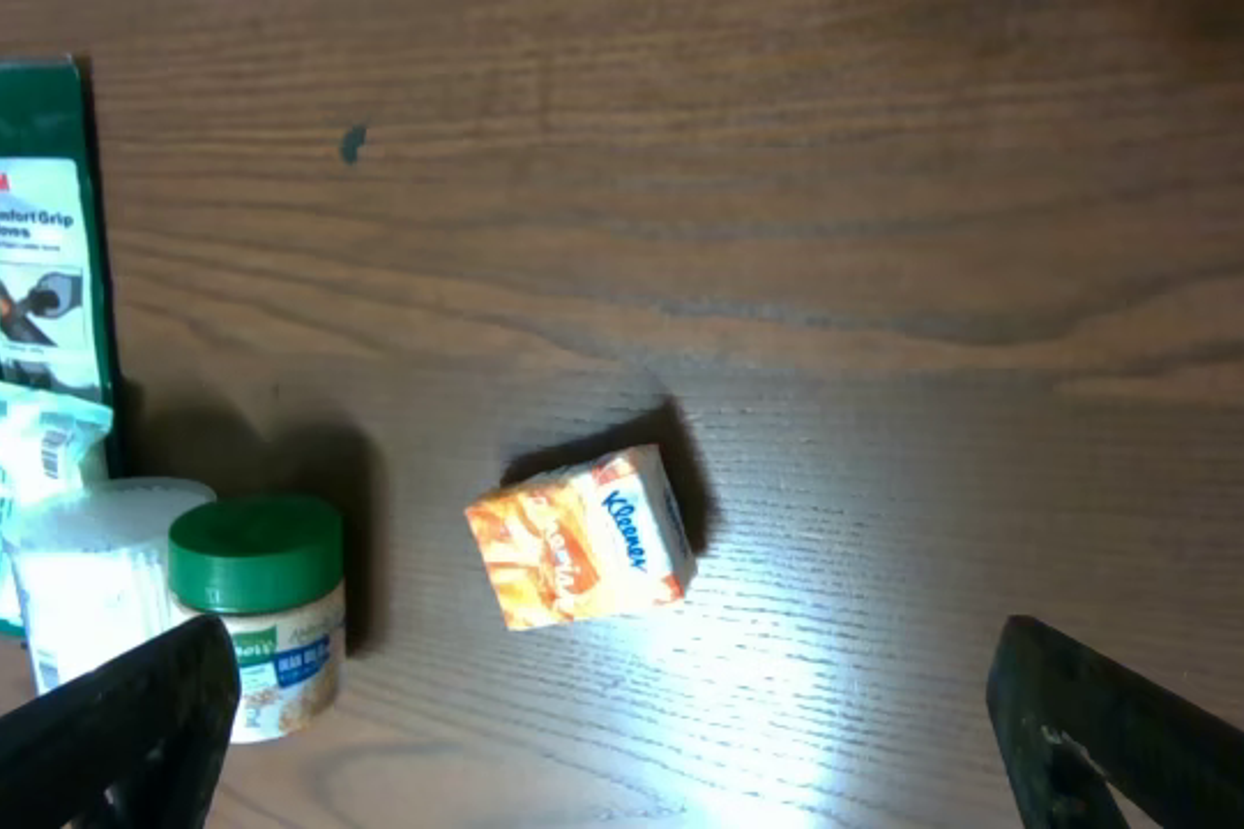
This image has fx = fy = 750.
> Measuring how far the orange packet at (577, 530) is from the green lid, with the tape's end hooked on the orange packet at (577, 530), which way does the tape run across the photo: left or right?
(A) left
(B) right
(A)
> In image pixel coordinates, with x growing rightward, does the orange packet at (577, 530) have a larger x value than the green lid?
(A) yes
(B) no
(A)
